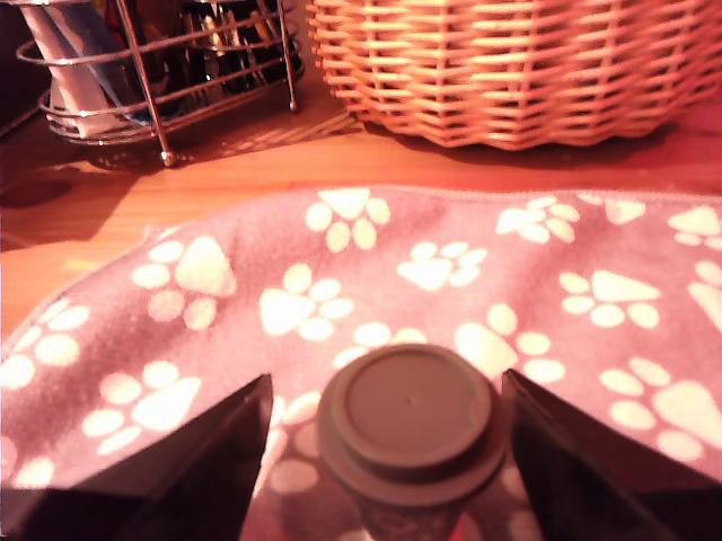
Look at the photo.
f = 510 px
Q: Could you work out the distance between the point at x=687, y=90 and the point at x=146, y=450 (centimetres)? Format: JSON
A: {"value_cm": 26.0}
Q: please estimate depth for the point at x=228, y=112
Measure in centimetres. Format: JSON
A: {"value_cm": 33.4}
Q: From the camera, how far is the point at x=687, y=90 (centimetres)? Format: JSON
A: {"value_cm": 23.2}
